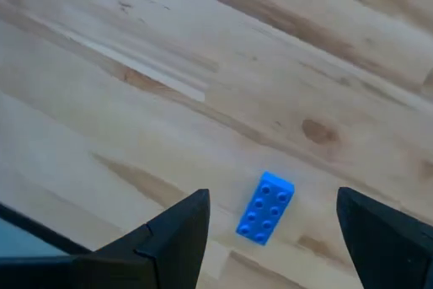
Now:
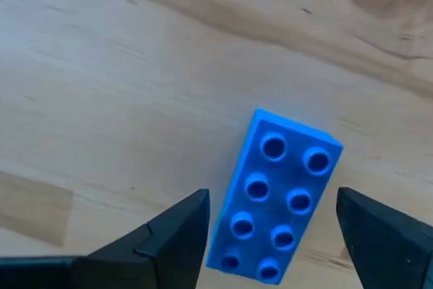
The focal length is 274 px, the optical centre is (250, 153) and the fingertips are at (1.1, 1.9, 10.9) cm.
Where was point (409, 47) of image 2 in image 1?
[331, 157]
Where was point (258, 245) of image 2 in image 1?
[256, 226]
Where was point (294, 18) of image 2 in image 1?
[284, 140]
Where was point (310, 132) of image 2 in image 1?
[282, 185]
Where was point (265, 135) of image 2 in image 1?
[263, 185]
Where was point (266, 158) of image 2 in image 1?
[262, 193]
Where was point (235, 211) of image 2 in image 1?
[249, 211]
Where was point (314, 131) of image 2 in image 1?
[286, 183]
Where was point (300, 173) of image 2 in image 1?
[275, 201]
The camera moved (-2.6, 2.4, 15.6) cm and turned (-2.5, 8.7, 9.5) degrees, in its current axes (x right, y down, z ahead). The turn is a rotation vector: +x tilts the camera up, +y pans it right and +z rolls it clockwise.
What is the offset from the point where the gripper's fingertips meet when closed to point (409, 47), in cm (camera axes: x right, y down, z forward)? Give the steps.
In image 1: (331, 157)
Lens distortion: small
With the camera's turn undone = (331, 157) rotated by (2.5, -8.7, -9.5) degrees = (286, 136)
Parallax in x = 286 − 409 = -123 px
Pixels from centre = 286 − 250 = 36 px
Depth = (focal length × move right − pixels from centre × move ahead) / parallax = (274 × (-2.6) − 36 × 15.6) / (-123) = (-712.4 − 561.6) / (-123) = -1274 / (-123) = 10.4 cm
Right of the camera = (x − centre x) × depth / focal length = (409 − 250) × 10.4 / 274 = 6.0 cm
Down from the camera = (y − centre y) × depth / focal length = (47 − 153) × 10.4 / 274 = -4.0 cm
From the fingertips = (right, down, depth) − fingertips = (6.0, -4.0, 10.4) − (1.1, 1.9, 10.9) = (4.9, -5.9, -0.5) cm
Between the fingers? no
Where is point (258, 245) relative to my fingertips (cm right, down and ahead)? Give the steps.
In image 1: (256, 226)
Lens distortion: small
With the camera's turn undone = (256, 226) rotated by (2.5, -8.7, -9.5) degrees = (226, 215)
Parallax in x = 226 − 258 = -32 px
Pixels from centre = 226 − 250 = -24 px
Depth = (focal length × move right − pixels from centre × move ahead) / parallax = (274 × (-2.6) − (-24) × 15.6) / (-32) = (-712.4 − (-374.4)) / (-32) = -338 / (-32) = 10.6 cm
Right of the camera = (x − centre x) × depth / focal length = (258 − 250) × 10.6 / 274 = 0.3 cm
Down from the camera = (y − centre y) × depth / focal length = (245 − 153) × 10.6 / 274 = 3.6 cm
From the fingertips = (right, down, depth) − fingertips = (0.3, 3.6, 10.6) − (1.1, 1.9, 10.9) = (-0.8, 1.7, -0.3) cm
Between the fingers? maybe
